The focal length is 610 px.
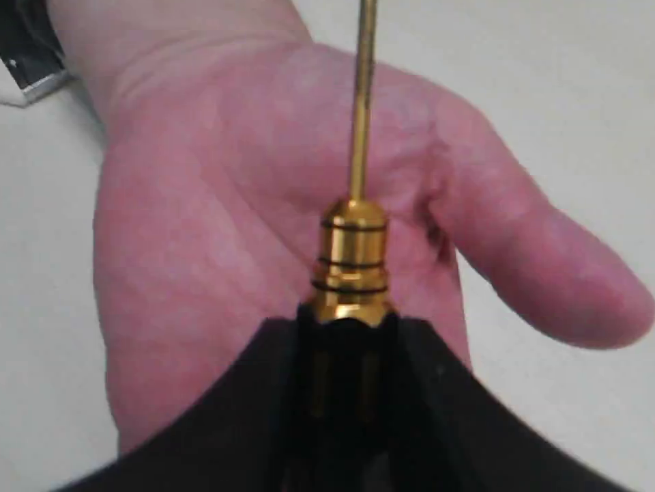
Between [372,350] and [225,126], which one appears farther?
[225,126]

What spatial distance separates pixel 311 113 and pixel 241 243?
0.034 metres

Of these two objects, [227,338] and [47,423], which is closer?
[227,338]

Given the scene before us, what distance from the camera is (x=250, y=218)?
146 millimetres

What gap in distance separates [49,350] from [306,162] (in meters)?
0.225

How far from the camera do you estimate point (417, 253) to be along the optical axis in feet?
0.476

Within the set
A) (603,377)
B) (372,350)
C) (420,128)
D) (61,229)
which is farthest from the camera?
(61,229)

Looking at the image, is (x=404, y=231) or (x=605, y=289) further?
(x=404, y=231)

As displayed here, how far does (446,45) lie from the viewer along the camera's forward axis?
14.87 inches

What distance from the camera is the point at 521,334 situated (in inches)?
11.54

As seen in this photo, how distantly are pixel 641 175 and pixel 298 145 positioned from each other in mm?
257

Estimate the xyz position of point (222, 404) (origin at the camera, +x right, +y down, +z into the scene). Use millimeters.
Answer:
(-14, 21, 81)

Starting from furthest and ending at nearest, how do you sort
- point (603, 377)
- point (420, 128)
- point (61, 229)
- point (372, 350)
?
point (61, 229) → point (603, 377) → point (420, 128) → point (372, 350)

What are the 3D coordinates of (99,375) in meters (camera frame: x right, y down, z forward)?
(-0.111, 0.063, 0.300)

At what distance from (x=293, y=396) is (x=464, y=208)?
6.3cm

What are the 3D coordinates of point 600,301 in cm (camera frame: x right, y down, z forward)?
(5.1, 1.0, 11.4)

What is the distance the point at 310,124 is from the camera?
140 mm

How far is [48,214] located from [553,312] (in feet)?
0.992

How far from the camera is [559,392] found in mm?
280

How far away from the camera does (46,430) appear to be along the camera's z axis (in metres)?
0.289

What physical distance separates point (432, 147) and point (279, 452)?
8.1 centimetres

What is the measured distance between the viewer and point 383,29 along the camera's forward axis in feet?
1.264

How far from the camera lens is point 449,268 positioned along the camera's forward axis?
0.507 ft
